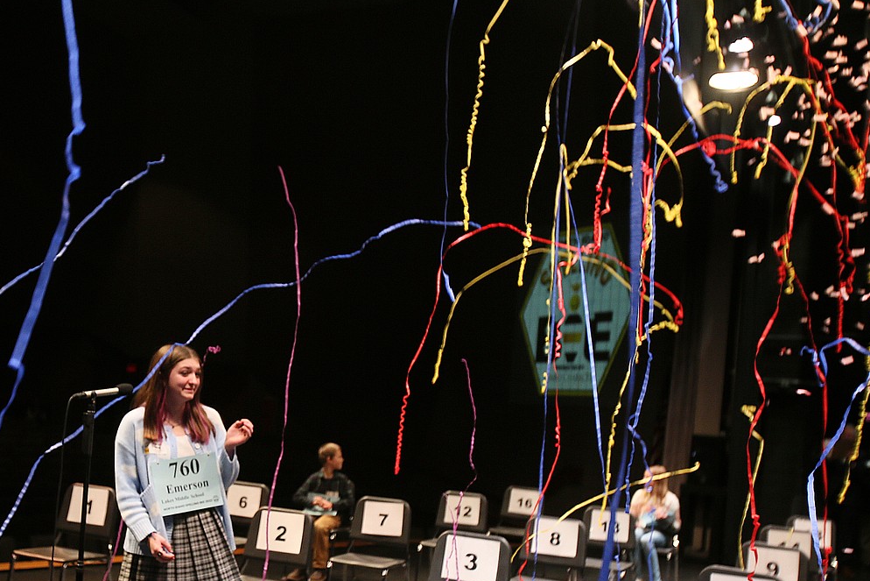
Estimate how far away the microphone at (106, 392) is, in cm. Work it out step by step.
Edges: (73, 395), (133, 390)
Real span across the view ≈ 17.9 cm
Span in pixels = sqrt((133 - 73)^2 + (395 - 390)^2) = 60 px
Focal length ≈ 930 px
Depth = focal length * real span / span in pixels = 930 * 17.9 / 60 = 277.4 cm
